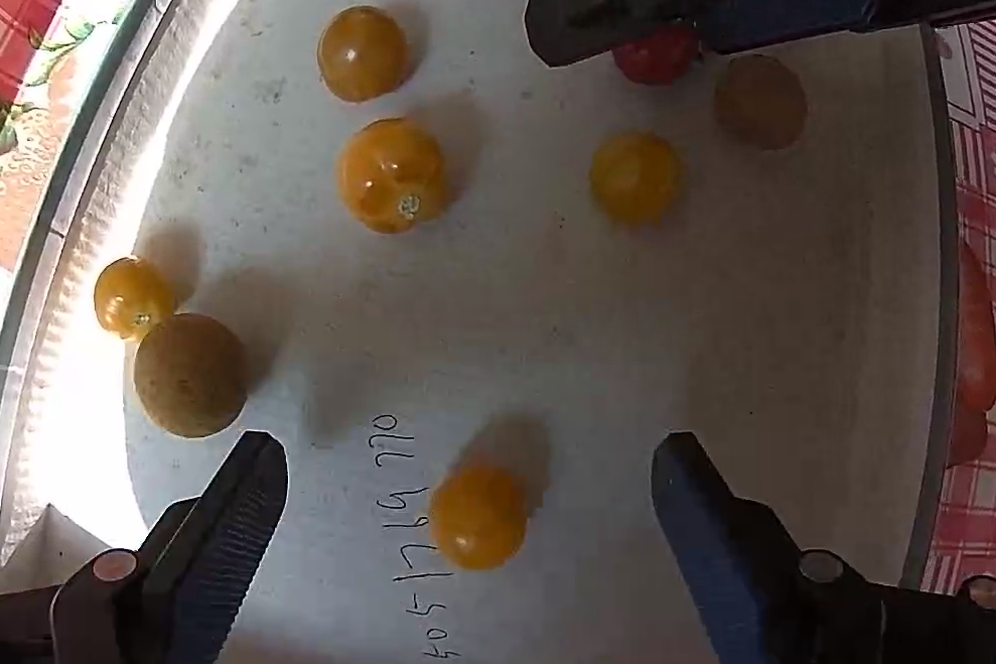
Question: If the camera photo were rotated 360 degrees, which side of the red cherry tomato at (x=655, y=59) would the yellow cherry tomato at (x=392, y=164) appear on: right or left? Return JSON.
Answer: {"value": "left"}

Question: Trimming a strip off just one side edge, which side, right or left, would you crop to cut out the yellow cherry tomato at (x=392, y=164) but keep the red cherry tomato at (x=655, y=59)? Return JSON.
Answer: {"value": "left"}

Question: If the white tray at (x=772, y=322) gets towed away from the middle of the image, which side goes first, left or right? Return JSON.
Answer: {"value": "right"}

